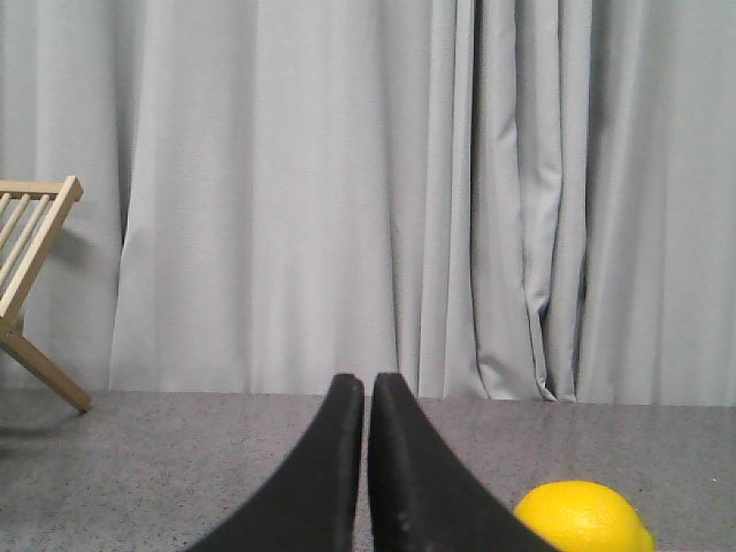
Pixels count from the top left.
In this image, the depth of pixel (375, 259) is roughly 72 centimeters.
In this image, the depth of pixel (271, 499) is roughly 7 centimeters.
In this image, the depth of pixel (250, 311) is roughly 75 centimeters.
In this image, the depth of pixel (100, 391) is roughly 73 centimeters.
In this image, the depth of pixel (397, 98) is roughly 72 centimeters.
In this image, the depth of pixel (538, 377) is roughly 74 centimeters.
